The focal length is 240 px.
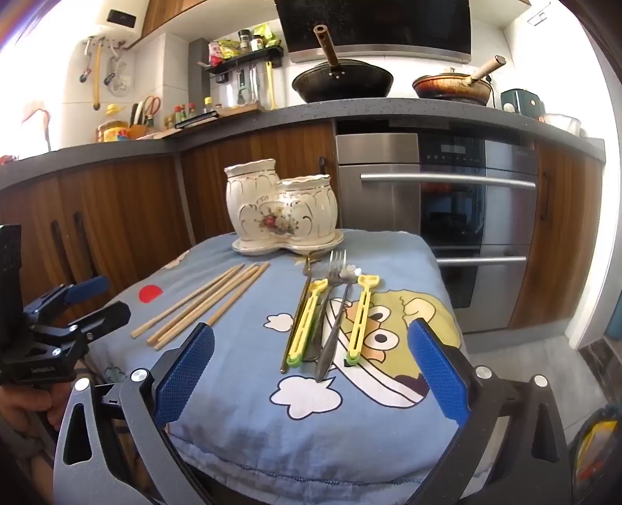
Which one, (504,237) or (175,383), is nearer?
(175,383)

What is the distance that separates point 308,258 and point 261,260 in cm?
7.6

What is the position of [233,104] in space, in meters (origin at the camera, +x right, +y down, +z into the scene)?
(-0.410, -0.801, 1.028)

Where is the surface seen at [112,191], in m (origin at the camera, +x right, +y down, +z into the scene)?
(-0.464, -0.153, 0.402)

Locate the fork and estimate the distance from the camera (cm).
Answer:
(334, 274), 30.3 cm

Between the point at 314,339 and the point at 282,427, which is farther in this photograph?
the point at 314,339

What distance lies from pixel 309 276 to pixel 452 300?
549 mm

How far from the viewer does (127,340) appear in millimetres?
192

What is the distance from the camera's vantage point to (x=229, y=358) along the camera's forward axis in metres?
0.177

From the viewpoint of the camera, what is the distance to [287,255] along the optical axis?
379 mm

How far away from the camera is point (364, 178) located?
0.507 m

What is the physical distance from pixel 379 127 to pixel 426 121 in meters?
0.177

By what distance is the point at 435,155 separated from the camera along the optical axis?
0.490 meters

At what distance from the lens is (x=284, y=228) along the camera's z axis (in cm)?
35.0

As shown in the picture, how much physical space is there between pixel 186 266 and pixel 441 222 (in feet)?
1.910

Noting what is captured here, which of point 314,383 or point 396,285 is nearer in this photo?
point 314,383

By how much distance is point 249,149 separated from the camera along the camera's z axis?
22.59 inches

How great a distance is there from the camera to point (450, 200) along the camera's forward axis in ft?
1.717
